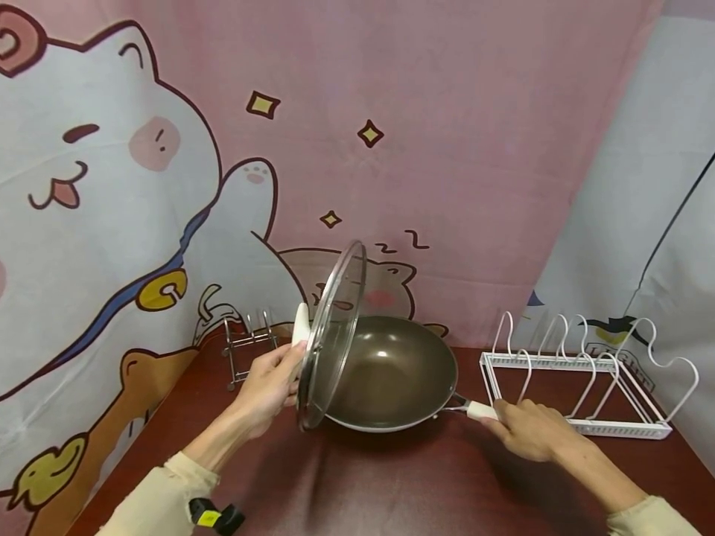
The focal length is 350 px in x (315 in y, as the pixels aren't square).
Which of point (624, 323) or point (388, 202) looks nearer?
point (388, 202)

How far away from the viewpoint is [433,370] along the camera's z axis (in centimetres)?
74.9

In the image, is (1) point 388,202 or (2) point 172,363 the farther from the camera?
(2) point 172,363

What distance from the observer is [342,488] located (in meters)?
0.562

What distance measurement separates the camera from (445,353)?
750mm

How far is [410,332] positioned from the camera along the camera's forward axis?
758 millimetres

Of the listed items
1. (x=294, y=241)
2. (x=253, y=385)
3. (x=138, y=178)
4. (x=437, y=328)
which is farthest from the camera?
(x=437, y=328)

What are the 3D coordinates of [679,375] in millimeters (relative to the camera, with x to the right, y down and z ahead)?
(568, 211, 570)

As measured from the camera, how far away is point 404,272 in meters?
0.731

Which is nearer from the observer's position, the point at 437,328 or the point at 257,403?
the point at 257,403

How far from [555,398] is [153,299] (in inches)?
32.26

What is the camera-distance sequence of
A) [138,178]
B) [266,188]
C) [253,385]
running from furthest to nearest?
[266,188] > [138,178] > [253,385]

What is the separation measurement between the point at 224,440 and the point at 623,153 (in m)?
0.712

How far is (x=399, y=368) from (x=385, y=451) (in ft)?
0.638

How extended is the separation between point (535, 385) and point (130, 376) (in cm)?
81.5

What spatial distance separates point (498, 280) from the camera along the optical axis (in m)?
0.705

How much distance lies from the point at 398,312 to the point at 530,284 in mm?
298

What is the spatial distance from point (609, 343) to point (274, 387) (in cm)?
77.0

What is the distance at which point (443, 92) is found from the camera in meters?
0.506

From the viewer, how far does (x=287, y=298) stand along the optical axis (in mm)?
800

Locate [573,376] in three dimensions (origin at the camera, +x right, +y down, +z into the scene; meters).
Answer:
(0.469, 0.261, 0.720)

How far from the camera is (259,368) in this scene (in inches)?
18.97

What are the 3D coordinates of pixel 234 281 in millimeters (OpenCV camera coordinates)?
(-270, 33, 803)
